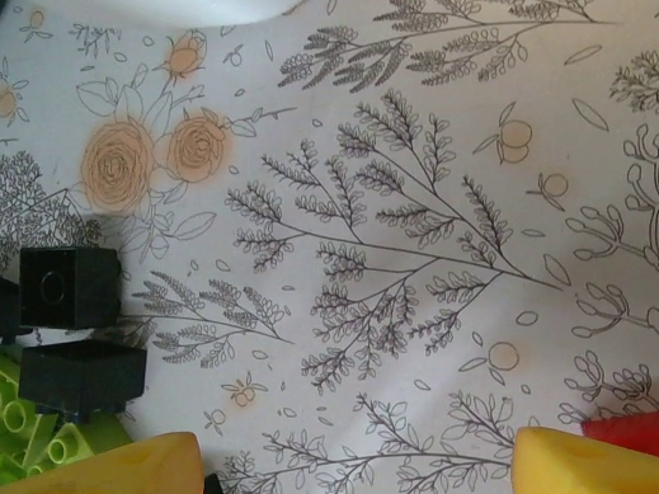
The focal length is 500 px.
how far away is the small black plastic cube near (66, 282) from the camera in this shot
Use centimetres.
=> Approx. 18.9 centimetres.
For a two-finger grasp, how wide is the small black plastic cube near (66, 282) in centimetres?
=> Approx. 3.6 centimetres.
